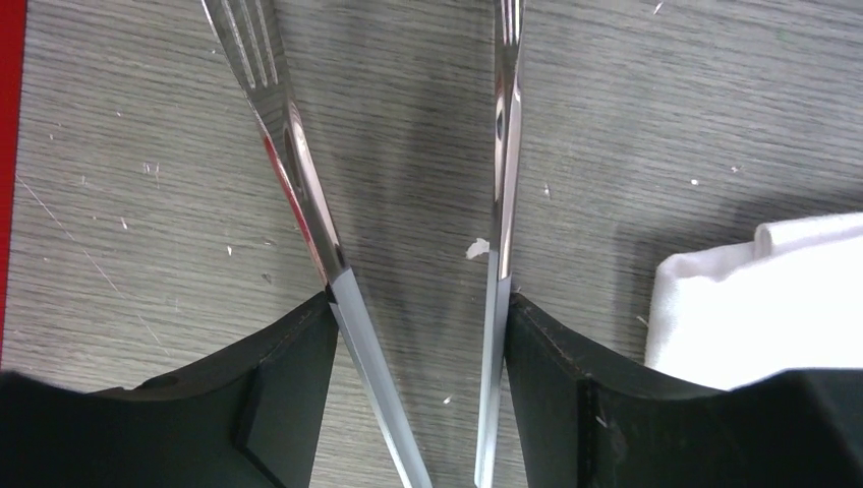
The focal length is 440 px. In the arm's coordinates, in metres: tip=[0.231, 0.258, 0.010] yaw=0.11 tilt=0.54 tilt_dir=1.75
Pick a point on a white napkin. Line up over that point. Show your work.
White napkin: at (756, 307)
Spot straight below the gripper: (417, 301)
Error right in the picture ~ 0.096 m
Error up in the picture ~ 0.012 m
Picture right, in the arm's axes = (cos(yaw), sin(yaw)) = (cos(0.11), sin(0.11)) = (0.994, 0.110)
Picture up, in the arm's axes = (-sin(yaw), cos(yaw)) = (-0.110, 0.994)
Move = error right * picture right + error up * picture up = 0.096 * (0.994, 0.110) + 0.012 * (-0.110, 0.994) = (0.094, 0.022) m
Target = tip + move = (0.231, 0.258) + (0.094, 0.022) = (0.325, 0.280) m
Length of the move = sqrt(0.094**2 + 0.022**2) = 0.097 m
Lined up already (within 0.02 m)? 0.097 >= 0.02, so no
